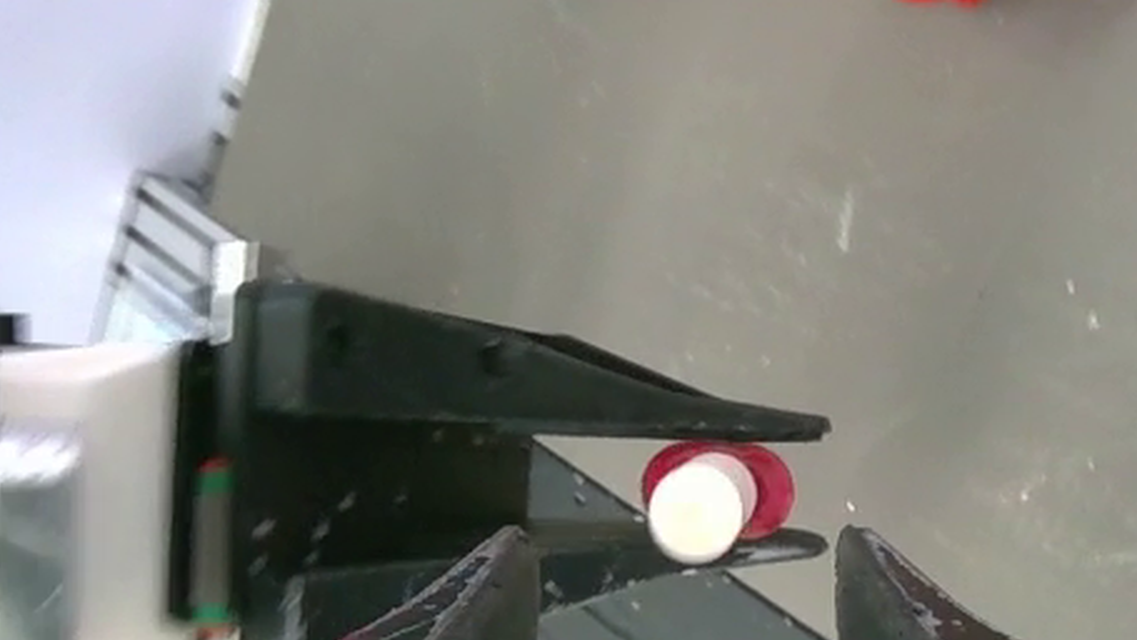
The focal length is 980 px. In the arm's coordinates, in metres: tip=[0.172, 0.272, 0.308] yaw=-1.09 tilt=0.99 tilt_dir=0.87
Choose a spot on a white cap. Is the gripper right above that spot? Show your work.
White cap: at (698, 513)
Going straight down, the gripper lands at: (712, 538)
Gap right in the image ~ -0.002 m
Gap up in the image ~ 0.005 m
Image right, in the arm's axes = (cos(yaw), sin(yaw)) = (cos(-1.09), sin(-1.09)) = (0.462, -0.887)
Image up, in the arm's axes = (-sin(yaw), cos(yaw)) = (0.887, 0.462)
Move = gap right * image right + gap up * image up = -0.002 * (0.462, -0.887) + 0.005 * (0.887, 0.462) = (0.004, 0.004) m
Target = tip + move = (0.172, 0.272) + (0.004, 0.004) = (0.176, 0.276) m
Length of the move = sqrt(0.004**2 + 0.004**2) = 0.006 m
Lined up (within 0.02 m)? 0.006 < 0.02, so yes
